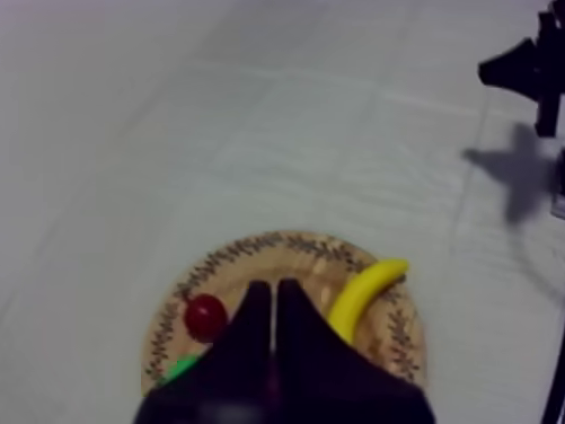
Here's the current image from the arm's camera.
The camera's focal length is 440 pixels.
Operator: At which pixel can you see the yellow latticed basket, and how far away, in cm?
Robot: no yellow latticed basket in view
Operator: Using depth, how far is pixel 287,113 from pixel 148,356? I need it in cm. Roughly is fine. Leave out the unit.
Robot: 43
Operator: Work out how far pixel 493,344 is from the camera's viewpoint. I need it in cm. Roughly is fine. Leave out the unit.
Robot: 43
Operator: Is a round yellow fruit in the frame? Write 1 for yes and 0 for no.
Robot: 0
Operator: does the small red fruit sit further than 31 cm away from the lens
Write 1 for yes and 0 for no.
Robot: 1
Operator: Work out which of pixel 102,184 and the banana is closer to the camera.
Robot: banana
